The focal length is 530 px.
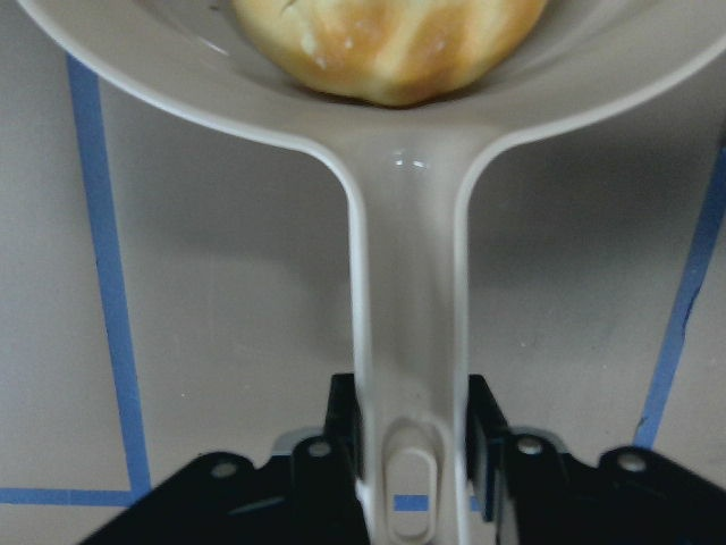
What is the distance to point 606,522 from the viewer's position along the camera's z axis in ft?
0.254

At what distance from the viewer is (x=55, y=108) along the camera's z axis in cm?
18.8

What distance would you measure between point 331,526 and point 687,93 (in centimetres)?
19.6

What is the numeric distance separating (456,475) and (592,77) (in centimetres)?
12.3

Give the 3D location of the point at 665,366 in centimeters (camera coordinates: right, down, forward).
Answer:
(13.0, 4.2, 23.5)

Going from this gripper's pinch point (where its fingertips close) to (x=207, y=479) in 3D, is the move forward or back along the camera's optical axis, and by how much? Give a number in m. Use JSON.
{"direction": "back", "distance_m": 0.060}

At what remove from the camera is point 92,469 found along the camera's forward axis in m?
0.245

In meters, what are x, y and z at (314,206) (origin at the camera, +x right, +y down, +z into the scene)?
(-0.022, -0.025, 0.203)

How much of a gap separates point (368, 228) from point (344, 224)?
6.2cm

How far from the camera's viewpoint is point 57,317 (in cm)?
21.7

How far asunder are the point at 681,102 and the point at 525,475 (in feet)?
0.532

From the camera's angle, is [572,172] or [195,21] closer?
[195,21]

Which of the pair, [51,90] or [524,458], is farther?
[51,90]

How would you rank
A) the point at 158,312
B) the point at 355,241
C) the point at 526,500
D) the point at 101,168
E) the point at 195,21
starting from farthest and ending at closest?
the point at 158,312 > the point at 101,168 > the point at 195,21 > the point at 355,241 > the point at 526,500

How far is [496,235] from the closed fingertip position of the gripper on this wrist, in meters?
0.082

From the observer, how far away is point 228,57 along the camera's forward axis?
0.588 feet

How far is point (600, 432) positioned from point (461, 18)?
0.193 m

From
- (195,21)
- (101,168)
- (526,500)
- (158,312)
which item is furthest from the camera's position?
(158,312)

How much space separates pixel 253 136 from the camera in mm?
138

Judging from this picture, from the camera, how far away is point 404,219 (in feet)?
0.502

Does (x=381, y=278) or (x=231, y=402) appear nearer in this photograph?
(x=381, y=278)

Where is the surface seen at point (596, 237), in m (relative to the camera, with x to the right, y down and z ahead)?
(0.089, -0.013, 0.212)

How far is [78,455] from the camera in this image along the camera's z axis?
0.793 feet

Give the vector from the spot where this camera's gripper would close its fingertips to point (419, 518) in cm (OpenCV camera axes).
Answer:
(1.1, 7.8, 9.1)

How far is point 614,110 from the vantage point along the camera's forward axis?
5.43 inches

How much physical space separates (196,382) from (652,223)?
7.88 inches

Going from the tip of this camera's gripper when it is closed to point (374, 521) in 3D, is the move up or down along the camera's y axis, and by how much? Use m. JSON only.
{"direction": "down", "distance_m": 0.033}
